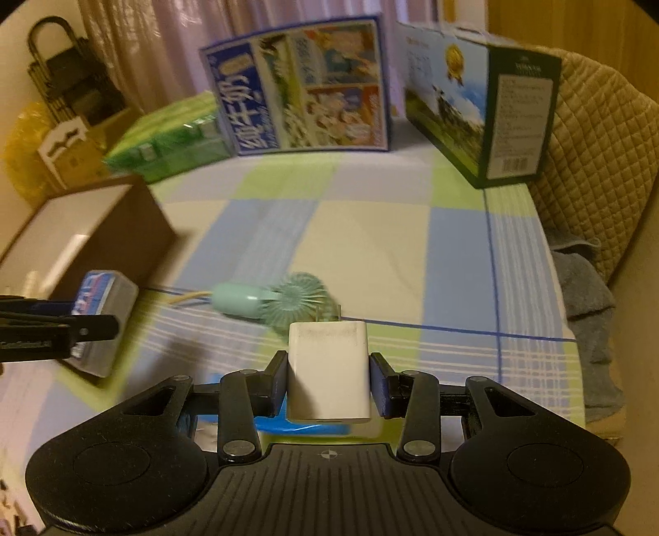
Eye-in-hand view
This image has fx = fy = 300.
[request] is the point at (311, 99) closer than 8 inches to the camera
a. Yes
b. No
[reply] b. No
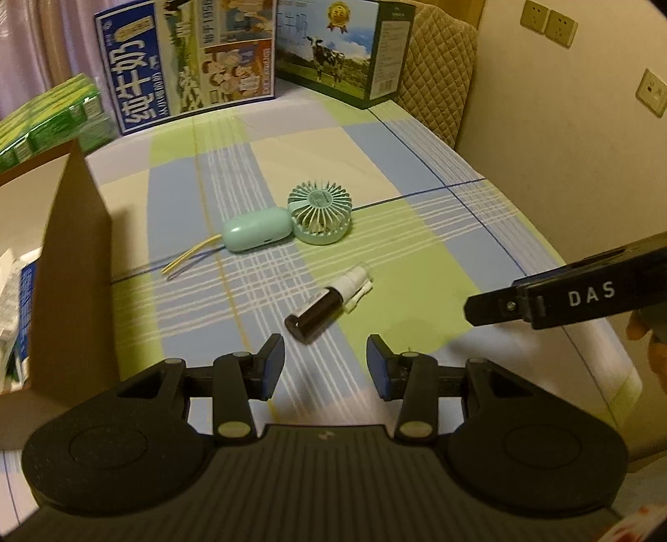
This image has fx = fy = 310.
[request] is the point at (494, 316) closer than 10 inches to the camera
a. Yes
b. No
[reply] a. Yes
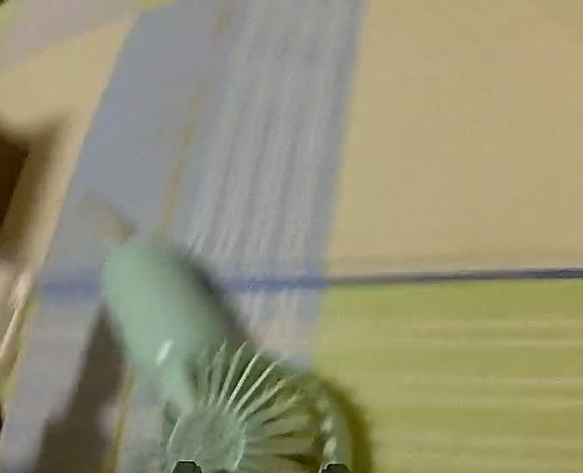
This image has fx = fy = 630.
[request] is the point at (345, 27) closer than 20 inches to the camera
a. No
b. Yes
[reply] b. Yes
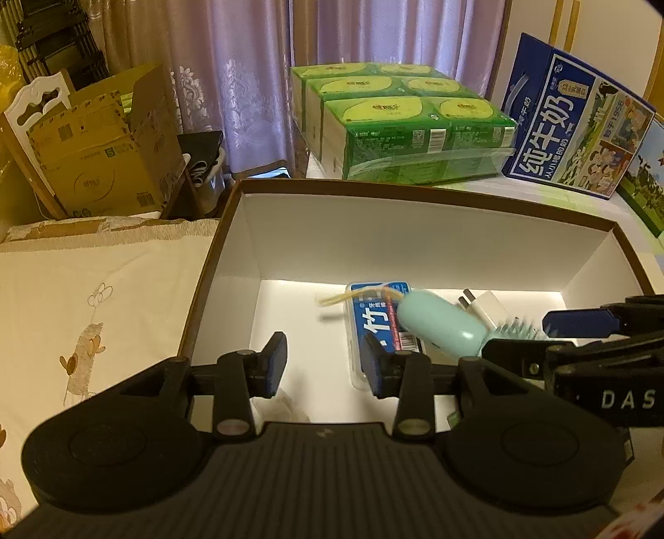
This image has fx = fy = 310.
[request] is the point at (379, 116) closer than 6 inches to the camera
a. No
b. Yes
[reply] a. No
